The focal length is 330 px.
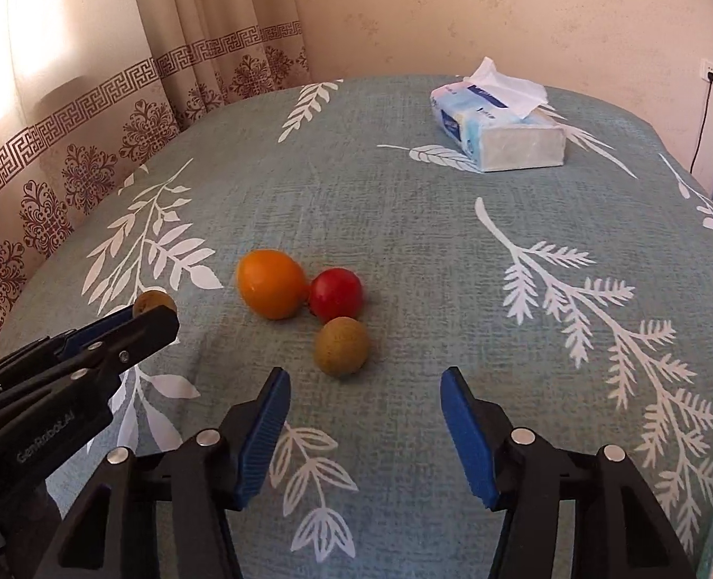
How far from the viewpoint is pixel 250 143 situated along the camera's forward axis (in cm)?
37.5

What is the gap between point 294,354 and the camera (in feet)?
0.554

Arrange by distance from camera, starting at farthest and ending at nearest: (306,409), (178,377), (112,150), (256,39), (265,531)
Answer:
(256,39), (112,150), (178,377), (306,409), (265,531)

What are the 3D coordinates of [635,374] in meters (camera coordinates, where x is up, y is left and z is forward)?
(-0.045, -0.148, 0.121)

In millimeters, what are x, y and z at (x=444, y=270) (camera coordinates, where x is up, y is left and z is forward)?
(11, -52, 189)

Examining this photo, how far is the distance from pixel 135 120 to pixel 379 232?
1.735 feet

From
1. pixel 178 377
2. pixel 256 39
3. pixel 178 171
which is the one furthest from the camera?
pixel 256 39

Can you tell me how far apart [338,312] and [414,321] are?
0.040m

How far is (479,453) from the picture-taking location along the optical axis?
0.073 m

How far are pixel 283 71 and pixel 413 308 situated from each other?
1.038m

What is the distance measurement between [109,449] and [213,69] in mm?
696

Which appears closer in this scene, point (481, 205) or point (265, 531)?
point (265, 531)

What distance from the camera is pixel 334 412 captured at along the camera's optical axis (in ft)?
0.475

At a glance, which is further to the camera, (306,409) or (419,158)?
(419,158)

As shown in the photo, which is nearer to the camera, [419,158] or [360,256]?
[360,256]

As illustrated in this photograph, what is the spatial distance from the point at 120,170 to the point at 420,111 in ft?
1.729

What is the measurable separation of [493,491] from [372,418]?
0.277ft

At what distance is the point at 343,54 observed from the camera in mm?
879

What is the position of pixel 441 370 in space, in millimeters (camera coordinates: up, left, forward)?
(-39, -41, 150)

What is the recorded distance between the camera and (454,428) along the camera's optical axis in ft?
0.313

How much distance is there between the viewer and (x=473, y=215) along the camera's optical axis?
21.6 centimetres

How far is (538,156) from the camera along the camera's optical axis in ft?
0.781

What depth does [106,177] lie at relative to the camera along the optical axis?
43.7 centimetres
